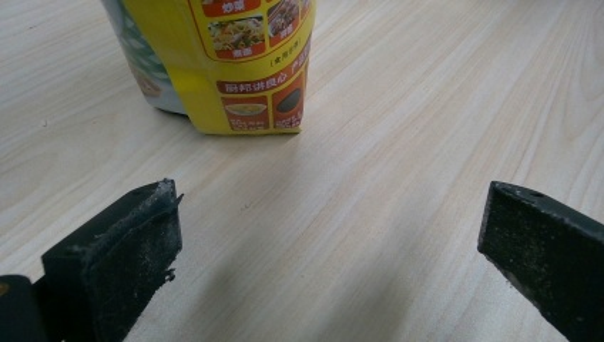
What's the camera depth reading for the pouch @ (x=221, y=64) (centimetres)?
About 9.4 cm
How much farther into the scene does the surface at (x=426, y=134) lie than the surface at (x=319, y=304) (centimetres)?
About 4.5 cm
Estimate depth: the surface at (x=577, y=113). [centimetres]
About 17.4 cm
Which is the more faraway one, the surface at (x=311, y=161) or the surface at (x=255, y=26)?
The surface at (x=311, y=161)
